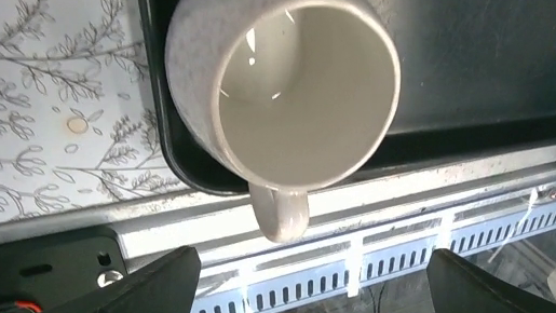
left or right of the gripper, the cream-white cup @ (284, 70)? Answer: Left.
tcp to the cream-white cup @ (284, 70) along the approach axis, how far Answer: 0.120m ahead.
